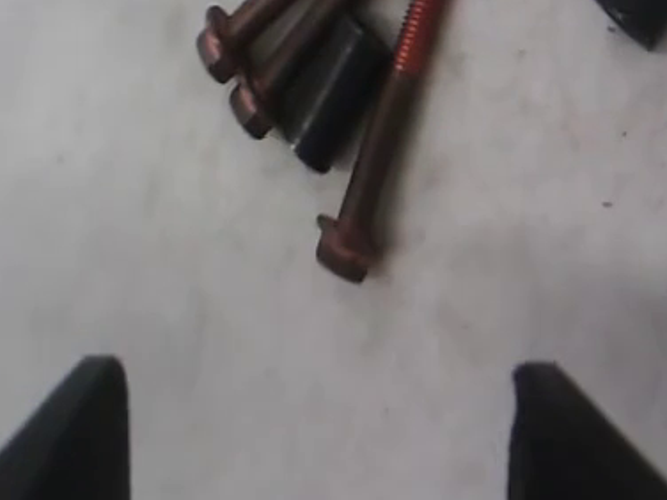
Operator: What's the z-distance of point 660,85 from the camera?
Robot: 7.6in
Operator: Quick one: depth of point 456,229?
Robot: 8.5in
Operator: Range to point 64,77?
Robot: 10.8in
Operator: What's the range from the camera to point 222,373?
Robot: 9.9in
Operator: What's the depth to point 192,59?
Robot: 9.9in
